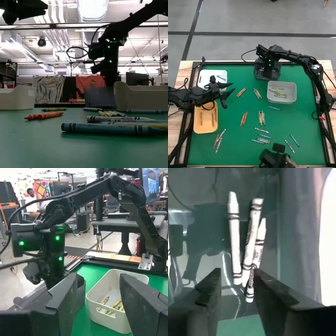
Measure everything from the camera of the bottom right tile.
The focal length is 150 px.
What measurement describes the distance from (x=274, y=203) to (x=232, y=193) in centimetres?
4.5

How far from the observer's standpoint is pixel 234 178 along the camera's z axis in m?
0.142

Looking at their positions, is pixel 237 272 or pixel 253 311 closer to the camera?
pixel 237 272

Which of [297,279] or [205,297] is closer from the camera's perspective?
[205,297]

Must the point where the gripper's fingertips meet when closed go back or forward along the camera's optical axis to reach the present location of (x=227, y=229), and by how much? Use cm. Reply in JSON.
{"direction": "forward", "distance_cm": 4.4}

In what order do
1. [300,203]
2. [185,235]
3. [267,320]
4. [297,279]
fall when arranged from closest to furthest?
1. [267,320]
2. [185,235]
3. [300,203]
4. [297,279]

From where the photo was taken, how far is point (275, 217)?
0.535 feet

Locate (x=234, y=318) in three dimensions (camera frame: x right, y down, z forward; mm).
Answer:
(-21, 79, 181)

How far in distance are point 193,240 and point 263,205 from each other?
7.9cm

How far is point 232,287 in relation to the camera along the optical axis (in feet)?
0.560

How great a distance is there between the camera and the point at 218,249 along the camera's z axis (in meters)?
0.156

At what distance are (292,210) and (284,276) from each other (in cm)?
7.5

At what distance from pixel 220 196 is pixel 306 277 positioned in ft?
0.449

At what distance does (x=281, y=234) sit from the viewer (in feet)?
0.557

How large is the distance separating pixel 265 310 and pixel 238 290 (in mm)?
92

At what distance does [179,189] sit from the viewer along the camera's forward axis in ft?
0.427

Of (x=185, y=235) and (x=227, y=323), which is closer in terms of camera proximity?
(x=185, y=235)

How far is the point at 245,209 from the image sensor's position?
0.152 meters

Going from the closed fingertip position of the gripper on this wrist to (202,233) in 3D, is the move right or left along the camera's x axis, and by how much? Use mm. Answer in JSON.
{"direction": "left", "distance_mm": 41}

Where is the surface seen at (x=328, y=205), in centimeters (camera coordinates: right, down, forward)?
(8.2, -5.0, 17.8)

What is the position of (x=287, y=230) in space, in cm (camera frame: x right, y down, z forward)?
(3.7, -2.3, 17.1)

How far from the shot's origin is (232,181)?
0.466 ft

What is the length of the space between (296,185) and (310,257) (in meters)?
0.082

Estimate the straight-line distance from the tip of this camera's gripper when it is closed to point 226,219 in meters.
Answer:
0.067

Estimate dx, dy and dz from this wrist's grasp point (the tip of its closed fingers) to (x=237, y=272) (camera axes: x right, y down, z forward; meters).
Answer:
(-0.007, 0.005, 0.052)

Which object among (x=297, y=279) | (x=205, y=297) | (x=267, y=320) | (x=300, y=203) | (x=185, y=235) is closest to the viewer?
(x=205, y=297)

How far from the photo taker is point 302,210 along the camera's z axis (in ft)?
0.557
